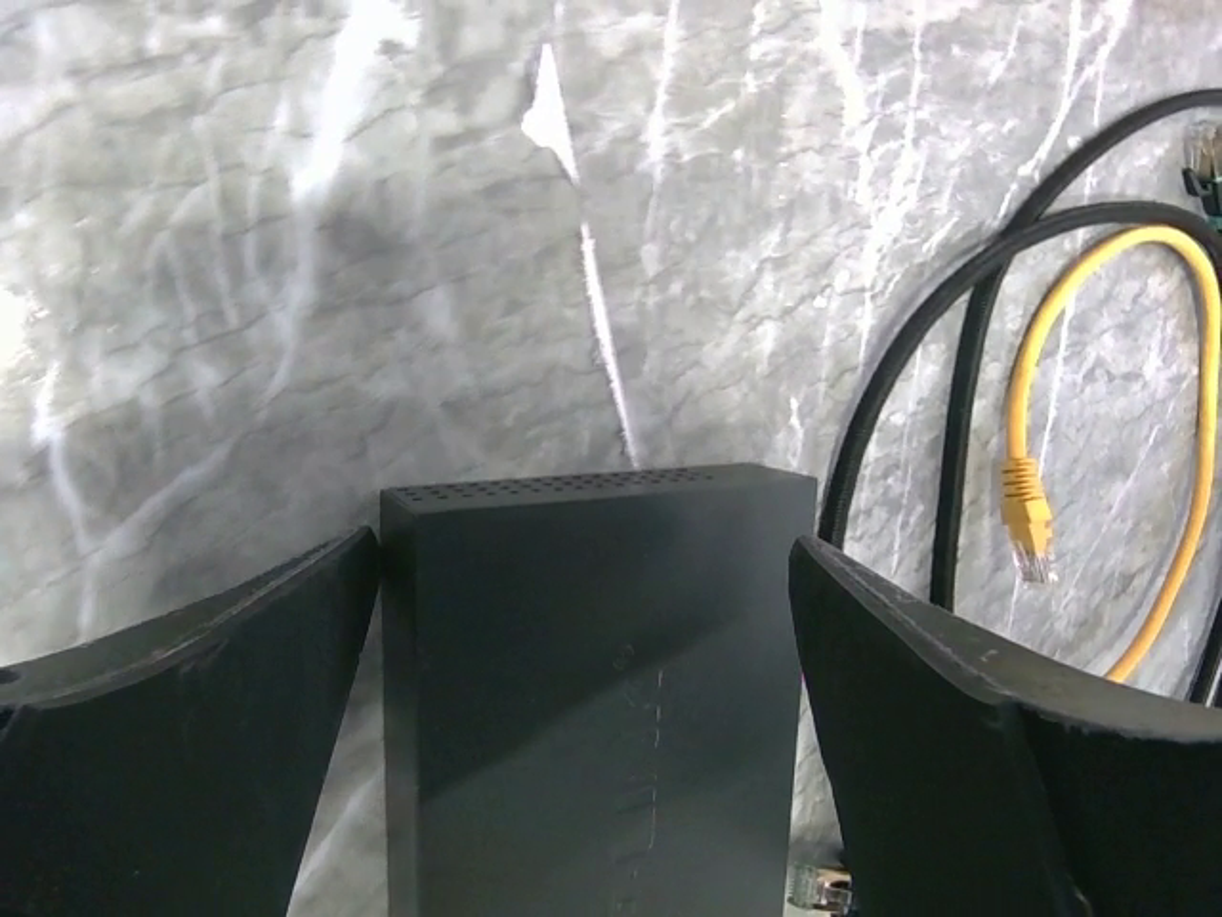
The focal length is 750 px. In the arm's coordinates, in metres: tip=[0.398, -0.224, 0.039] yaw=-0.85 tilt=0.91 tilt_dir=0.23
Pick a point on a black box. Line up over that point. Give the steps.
Black box: at (592, 658)
Spot straight below the gripper: (578, 552)
Gap right in the picture: about 0.000 m
Gap up in the picture: about -0.020 m
Picture right, in the arm's axes = (cos(yaw), sin(yaw)) = (cos(-0.85), sin(-0.85)) = (0.660, -0.751)
Picture up, in the arm's axes = (-sin(yaw), cos(yaw)) = (0.751, 0.660)
Move = gap right * picture right + gap up * picture up = 0.000 * (0.660, -0.751) + (-0.020) * (0.751, 0.660) = (-0.015, -0.013) m
Target = tip + move = (0.398, -0.224) + (-0.015, -0.013) = (0.383, -0.237) m
Distance to move = sqrt((-0.015)^2 + (-0.013)^2) = 0.01985 m
Lined up to begin with (within 0.02 m)? 0.01985 < 0.02, so yes
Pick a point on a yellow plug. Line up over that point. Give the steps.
Yellow plug: at (1024, 501)
Spot straight below the gripper: (578, 552)
Gap right in the picture: about 0.184 m
Gap up in the picture: about -0.006 m, after correcting for the viewing angle (in raw pixels, the point is above the landing spot)
Picture right, in the arm's axes = (cos(yaw), sin(yaw)) = (cos(-0.85), sin(-0.85)) = (0.660, -0.751)
Picture up, in the arm's axes = (-sin(yaw), cos(yaw)) = (0.751, 0.660)
Move = gap right * picture right + gap up * picture up = 0.184 * (0.660, -0.751) + (-0.006) * (0.751, 0.660) = (0.117, -0.142) m
Target = tip + move = (0.398, -0.224) + (0.117, -0.142) = (0.515, -0.366) m
Distance to move = sqrt(0.117^2 + (-0.142)^2) = 0.184 m
Lined up to begin with (within 0.02 m)? 0.184 >= 0.02, so no
